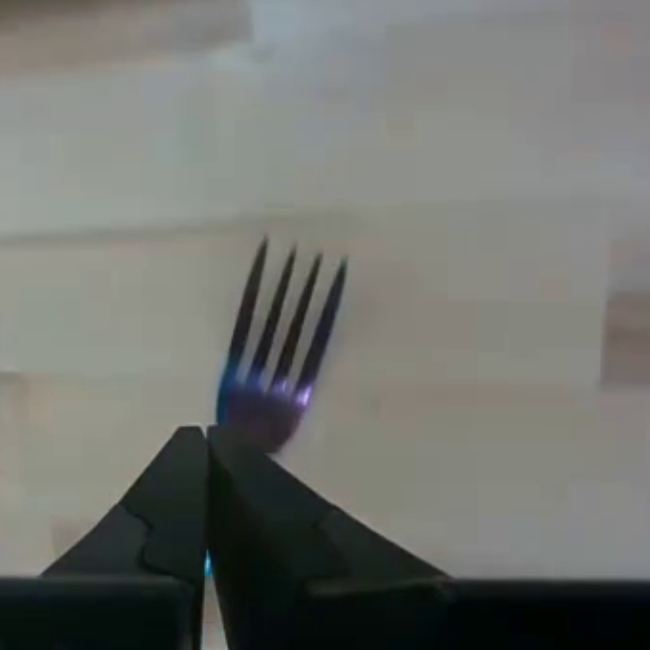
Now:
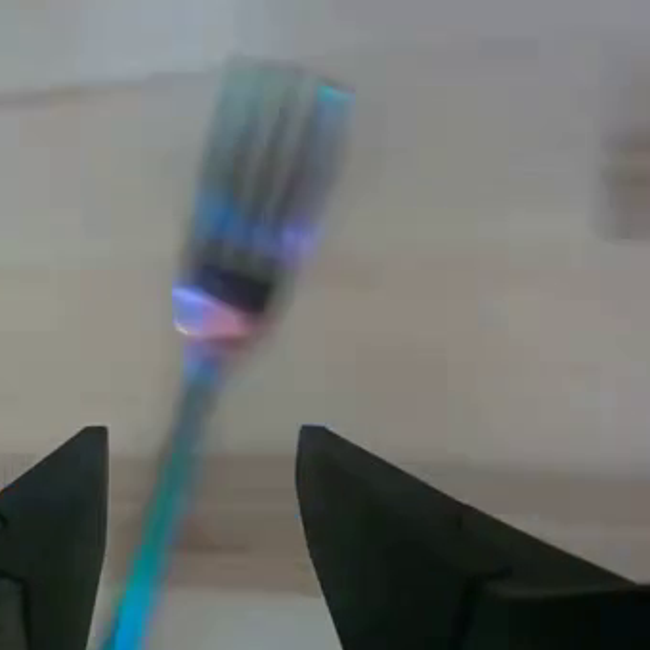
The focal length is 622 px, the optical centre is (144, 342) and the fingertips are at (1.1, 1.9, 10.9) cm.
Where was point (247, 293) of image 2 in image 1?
[275, 411]
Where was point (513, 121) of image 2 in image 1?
[514, 276]
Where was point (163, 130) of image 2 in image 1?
[204, 271]
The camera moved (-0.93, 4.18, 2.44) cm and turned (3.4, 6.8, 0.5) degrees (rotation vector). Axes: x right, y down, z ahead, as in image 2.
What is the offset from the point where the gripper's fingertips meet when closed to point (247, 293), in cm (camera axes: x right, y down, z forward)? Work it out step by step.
Same point in image 1: (275, 411)
Lens distortion: small
With the camera's turn undone = (275, 411) rotated by (-3.4, -6.8, -0.5) degrees = (201, 446)
Disparity in y = 446 - 293 = 153 px
Pixels from centre = 446 - 342 = 104 px
Depth = (focal length * move down - pixels from centre * move ahead) / disparity = (622 * 4.18 - 104 * 2.44) / 153 = (2599.96 - 253.76) / 153 = 2346.2 / 153 = 15.3 cm
Right of the camera = (x - centre x) * depth / focal length = (247 - 144) * 15.3 / 622 = 2.5 cm
Down from the camera = (y - centre y) * depth / focal length = (293 - 342) * 15.3 / 622 = -1.2 cm
Offset = (right, down, depth) - fingertips = (2.5, -1.2, 15.3) - (1.1, 1.9, 10.9) = (1.4, -3.1, 4.4) cm
Between the fingers? no
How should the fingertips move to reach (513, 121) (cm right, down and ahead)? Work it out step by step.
Same point in image 1: (514, 276)
Lens distortion: small
With the camera's turn undone = (514, 276) rotated by (-3.4, -6.8, -0.5) degrees = (418, 313)
Disparity in y = 313 - 121 = 192 px
Pixels from centre = 313 - 342 = -29 px
Depth = (focal length * move down - pixels from centre * move ahead) / disparity = (622 * 4.18 - (-29) * 2.44) / 192 = (2599.96 - (-70.76)) / 192 = 2670.72 / 192 = 13.9 cm
Right of the camera = (x - centre x) * depth / focal length = (513 - 144) * 13.9 / 622 = 8.2 cm
Down from the camera = (y - centre y) * depth / focal length = (121 - 342) * 13.9 / 622 = -4.9 cm
Offset = (right, down, depth) - fingertips = (8.2, -4.9, 13.9) - (1.1, 1.9, 10.9) = (7.1, -6.8, 3.0) cm
Between the fingers? no
